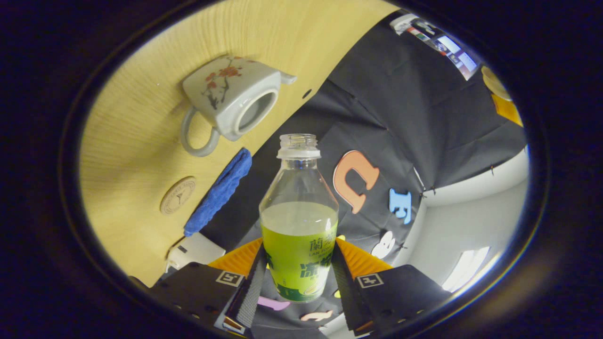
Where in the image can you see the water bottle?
[298,263]

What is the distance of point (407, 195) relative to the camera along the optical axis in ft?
3.505

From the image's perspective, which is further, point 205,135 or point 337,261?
point 205,135

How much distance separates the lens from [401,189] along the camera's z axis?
3.340 ft

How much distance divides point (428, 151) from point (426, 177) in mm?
431

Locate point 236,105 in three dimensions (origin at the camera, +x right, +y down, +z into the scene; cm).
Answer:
(-4.5, -5.1, 8.5)

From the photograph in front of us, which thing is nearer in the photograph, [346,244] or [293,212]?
[293,212]

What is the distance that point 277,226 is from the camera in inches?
3.62

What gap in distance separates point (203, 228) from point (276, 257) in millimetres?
595

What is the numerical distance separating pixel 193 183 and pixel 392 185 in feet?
3.719

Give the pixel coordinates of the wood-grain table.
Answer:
(132, 127)

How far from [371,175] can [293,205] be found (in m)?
0.900

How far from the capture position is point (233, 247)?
0.512 meters

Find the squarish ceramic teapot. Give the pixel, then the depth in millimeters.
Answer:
[235,96], 80 millimeters

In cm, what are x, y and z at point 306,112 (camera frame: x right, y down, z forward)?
(1.8, -36.2, 73.8)

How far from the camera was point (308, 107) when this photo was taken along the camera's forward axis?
0.746 meters

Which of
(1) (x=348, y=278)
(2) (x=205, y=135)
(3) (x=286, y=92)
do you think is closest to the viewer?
(1) (x=348, y=278)

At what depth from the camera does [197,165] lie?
252 mm

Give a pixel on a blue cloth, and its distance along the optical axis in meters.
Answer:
(219, 190), 0.410 meters

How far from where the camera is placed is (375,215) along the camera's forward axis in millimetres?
870

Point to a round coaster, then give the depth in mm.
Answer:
(177, 195), 216 mm

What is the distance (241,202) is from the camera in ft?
1.865
